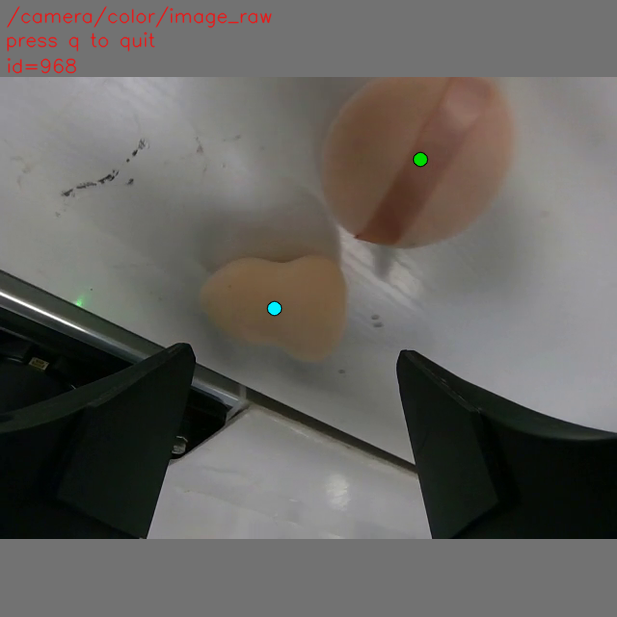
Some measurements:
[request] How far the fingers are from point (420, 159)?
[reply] 0.082 m
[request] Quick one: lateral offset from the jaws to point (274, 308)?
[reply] Left by 0.006 m
